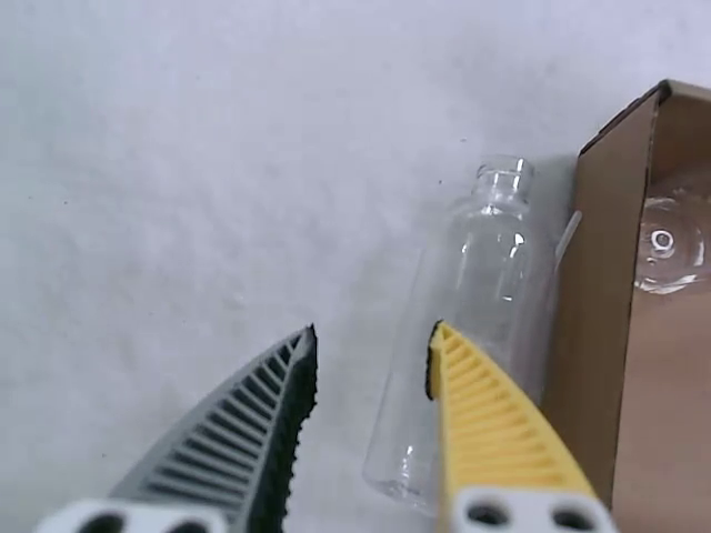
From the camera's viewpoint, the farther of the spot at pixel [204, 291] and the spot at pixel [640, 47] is the spot at pixel [640, 47].
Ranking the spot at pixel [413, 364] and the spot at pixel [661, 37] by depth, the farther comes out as the spot at pixel [661, 37].
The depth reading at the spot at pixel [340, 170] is 19.2 cm.
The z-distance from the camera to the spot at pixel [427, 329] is 18.2 cm.
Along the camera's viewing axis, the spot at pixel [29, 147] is 18.5 cm out.
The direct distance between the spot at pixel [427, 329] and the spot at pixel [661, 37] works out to 16.7 cm.
